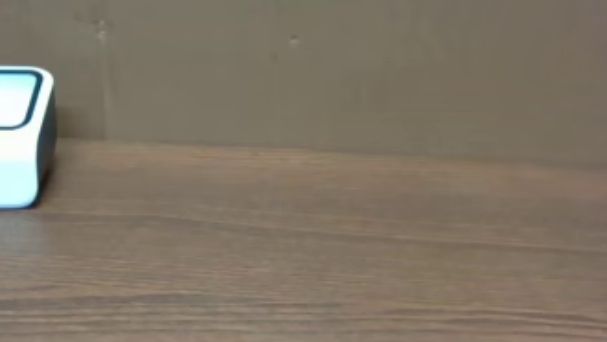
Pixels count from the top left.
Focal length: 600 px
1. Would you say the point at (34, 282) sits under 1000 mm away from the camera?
yes
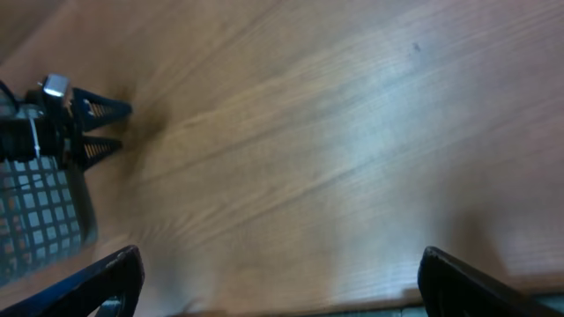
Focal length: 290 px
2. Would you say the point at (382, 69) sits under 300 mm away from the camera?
no
